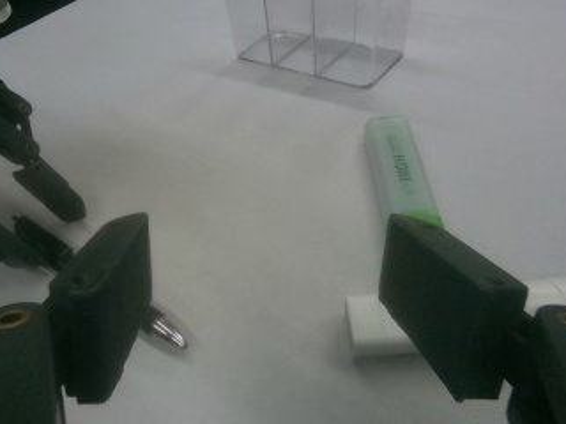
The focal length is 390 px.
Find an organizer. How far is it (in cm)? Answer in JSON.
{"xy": [329, 39], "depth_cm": 26.4}
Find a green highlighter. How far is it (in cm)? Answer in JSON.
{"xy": [402, 184], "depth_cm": 18.8}
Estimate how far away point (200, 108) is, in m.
0.295
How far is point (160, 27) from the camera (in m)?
0.421
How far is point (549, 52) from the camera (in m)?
0.263
